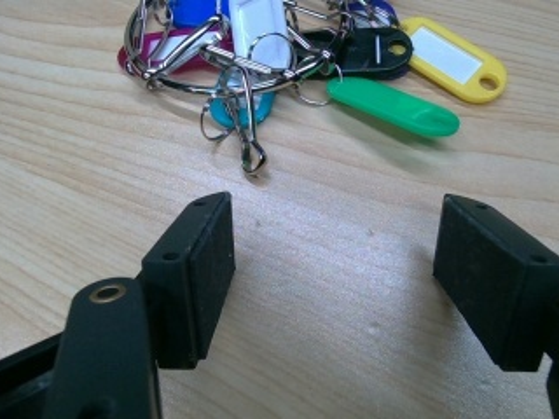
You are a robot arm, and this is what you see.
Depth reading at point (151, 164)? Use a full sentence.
Point (151, 164) is at a depth of 130 mm.

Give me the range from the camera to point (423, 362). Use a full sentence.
By my estimate, point (423, 362) is 96 mm from the camera.

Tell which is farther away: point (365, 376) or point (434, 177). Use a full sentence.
Between point (434, 177) and point (365, 376), the one that lies farther from the camera is point (434, 177).

